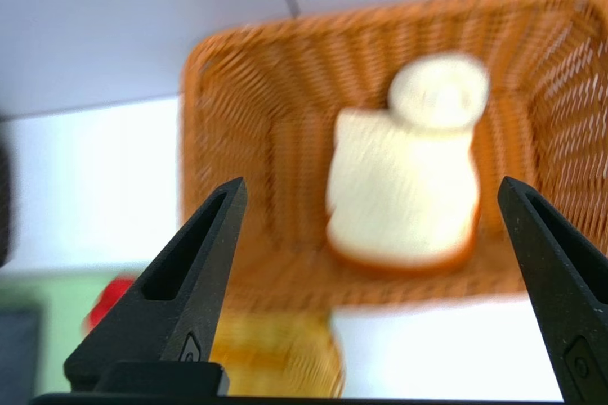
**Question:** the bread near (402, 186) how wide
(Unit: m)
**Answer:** 0.097m.

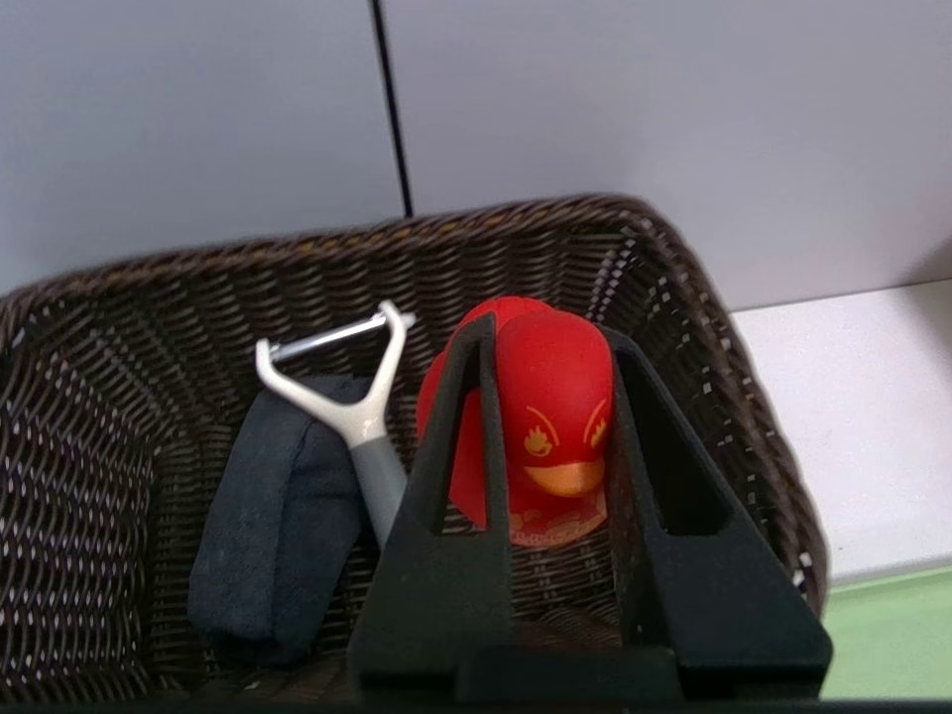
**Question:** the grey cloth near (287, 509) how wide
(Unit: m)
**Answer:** 0.058m.

